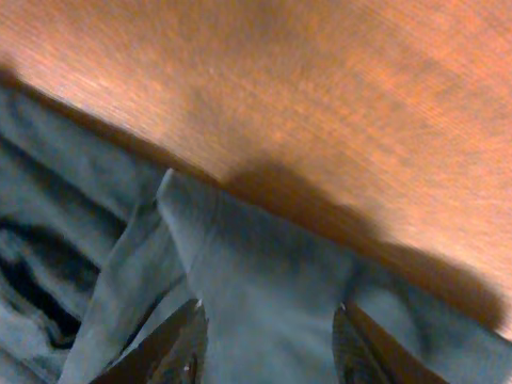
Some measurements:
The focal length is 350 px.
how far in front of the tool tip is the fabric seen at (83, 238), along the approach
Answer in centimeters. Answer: 10 cm
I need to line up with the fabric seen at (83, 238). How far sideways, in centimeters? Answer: left 11 cm
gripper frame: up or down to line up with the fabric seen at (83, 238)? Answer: down
